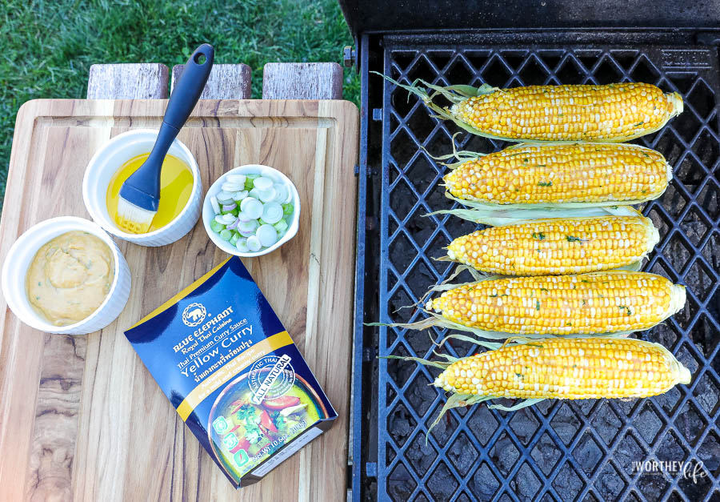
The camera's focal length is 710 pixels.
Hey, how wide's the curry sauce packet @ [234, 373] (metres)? 0.107m
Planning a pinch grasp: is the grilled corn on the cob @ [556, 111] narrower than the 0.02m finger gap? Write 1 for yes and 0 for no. 0
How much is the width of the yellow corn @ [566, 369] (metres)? 0.043m
